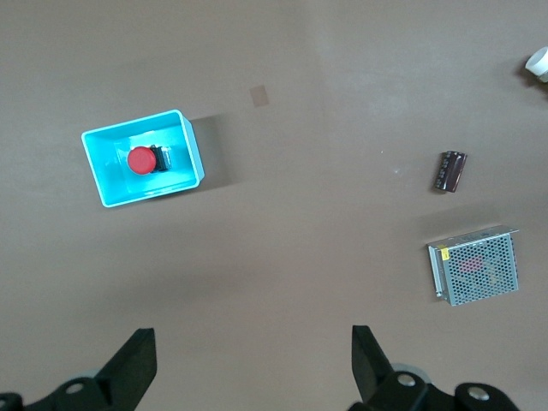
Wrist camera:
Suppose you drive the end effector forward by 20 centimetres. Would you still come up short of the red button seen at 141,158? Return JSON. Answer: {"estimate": true}
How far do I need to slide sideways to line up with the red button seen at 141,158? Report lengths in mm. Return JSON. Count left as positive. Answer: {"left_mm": 174}
